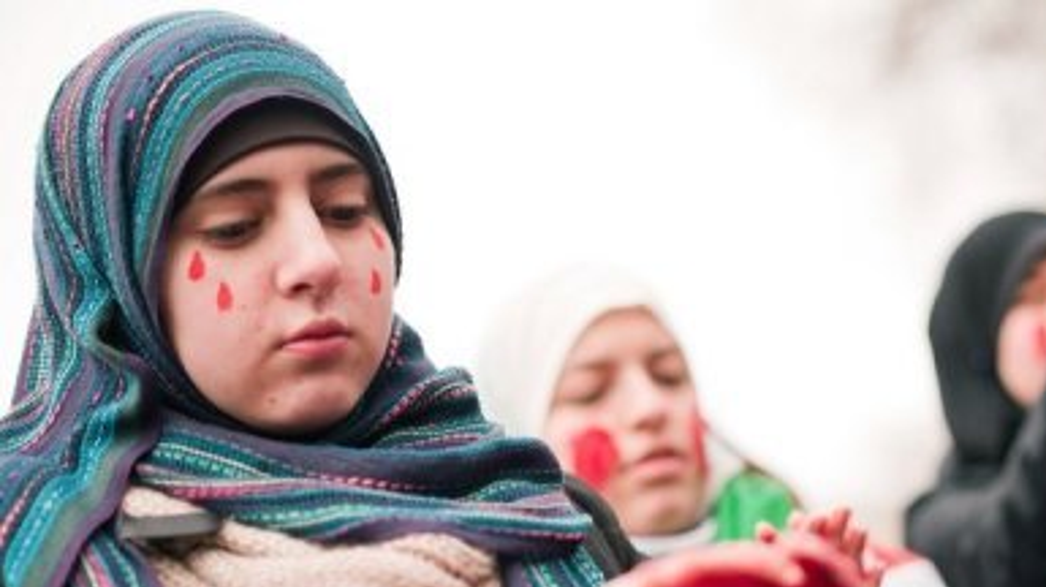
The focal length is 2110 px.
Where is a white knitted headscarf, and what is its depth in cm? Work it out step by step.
Position in the image: (550, 343)
Edge pixels: (484, 332), (743, 463)
Apparent size = sqrt((743 - 484)^2 + (463 - 332)^2) = 290 px
True size: about 23.0 cm
Distance from the camera = focal length * true size / apparent size = 2110 * 23.0 / 290 = 167.3 cm
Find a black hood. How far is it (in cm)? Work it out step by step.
Position in the image: (979, 327)
Edge pixels: (957, 460), (1012, 213)
Apparent size = sqrt((1012 - 957)^2 + (460 - 213)^2) = 253 px
True size: about 23.0 cm
Distance from the camera = focal length * true size / apparent size = 2110 * 23.0 / 253 = 191.8 cm
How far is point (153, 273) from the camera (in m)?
1.124
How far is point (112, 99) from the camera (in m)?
1.146
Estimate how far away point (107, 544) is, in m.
1.070
